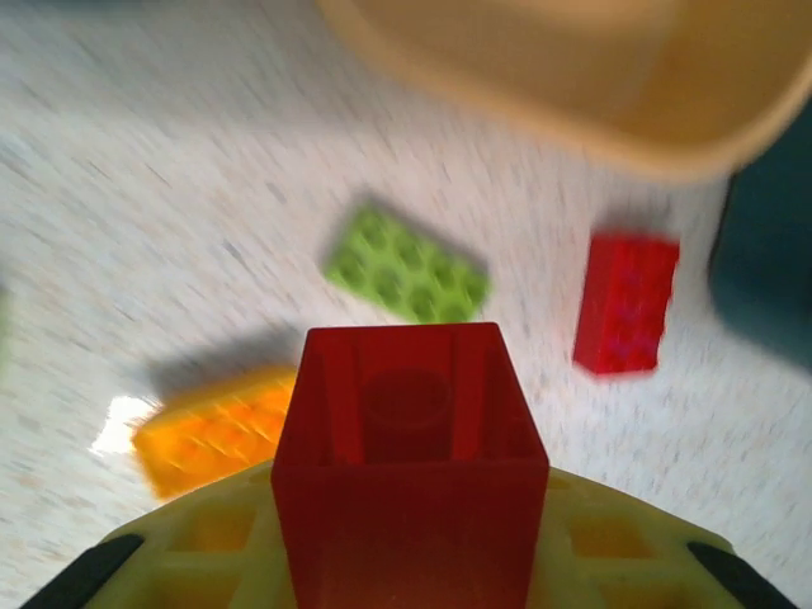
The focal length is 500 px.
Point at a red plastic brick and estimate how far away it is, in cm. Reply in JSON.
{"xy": [410, 472], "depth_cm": 5.2}
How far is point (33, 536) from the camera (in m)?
0.190
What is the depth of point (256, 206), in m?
0.177
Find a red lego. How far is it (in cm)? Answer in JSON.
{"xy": [629, 267], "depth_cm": 20.5}
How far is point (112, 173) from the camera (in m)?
0.162
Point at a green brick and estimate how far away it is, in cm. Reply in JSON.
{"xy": [390, 265], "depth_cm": 18.7}
